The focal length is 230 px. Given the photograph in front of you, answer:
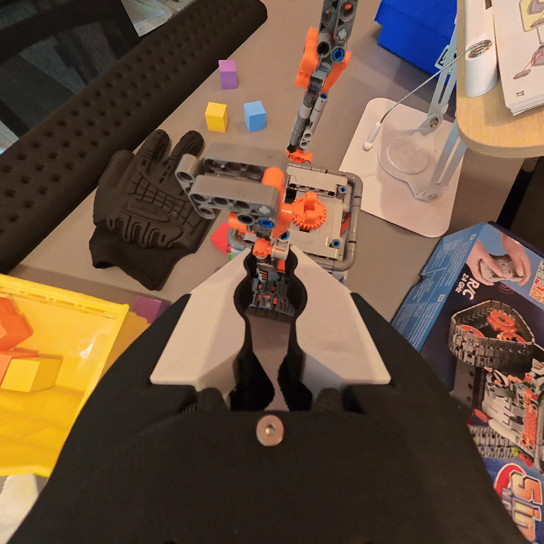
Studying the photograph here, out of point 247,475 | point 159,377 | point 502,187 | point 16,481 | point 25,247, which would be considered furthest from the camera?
point 502,187

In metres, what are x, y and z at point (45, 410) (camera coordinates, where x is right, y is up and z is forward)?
(-0.187, -0.114, 0.188)

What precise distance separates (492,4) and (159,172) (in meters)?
0.33

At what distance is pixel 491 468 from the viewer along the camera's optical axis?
17.9 centimetres

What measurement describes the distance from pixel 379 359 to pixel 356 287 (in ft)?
0.74

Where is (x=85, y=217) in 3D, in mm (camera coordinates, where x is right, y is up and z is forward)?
(-233, 68, 285)

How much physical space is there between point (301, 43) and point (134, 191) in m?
0.42

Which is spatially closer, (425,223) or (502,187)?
(425,223)

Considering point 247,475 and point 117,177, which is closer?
point 247,475

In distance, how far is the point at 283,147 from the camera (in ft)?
1.12

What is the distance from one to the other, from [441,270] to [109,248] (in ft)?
1.22

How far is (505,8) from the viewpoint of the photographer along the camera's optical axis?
156 millimetres

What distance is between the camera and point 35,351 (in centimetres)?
23.3

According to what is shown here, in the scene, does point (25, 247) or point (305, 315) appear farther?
point (25, 247)

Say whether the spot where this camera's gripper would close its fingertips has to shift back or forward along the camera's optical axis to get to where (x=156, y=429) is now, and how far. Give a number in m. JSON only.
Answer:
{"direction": "back", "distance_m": 0.102}

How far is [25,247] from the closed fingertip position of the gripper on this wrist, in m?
0.30

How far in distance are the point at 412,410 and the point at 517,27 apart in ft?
0.81

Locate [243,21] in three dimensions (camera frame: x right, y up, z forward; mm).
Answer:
(-49, 432, 394)

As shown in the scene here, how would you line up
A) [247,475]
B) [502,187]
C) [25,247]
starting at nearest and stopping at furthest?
[247,475], [25,247], [502,187]

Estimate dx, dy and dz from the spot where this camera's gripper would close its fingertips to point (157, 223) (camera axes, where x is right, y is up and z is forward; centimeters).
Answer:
(-13.3, 4.1, 11.4)

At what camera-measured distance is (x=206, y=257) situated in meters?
0.28

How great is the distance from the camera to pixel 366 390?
6.0 centimetres

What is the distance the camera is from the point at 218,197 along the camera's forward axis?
0.08 metres

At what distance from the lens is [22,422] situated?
169mm

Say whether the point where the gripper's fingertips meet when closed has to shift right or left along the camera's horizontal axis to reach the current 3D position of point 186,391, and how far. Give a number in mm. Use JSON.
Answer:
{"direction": "left", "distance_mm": 23}

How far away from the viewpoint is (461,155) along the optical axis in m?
0.24

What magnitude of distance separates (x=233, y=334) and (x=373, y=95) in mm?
482
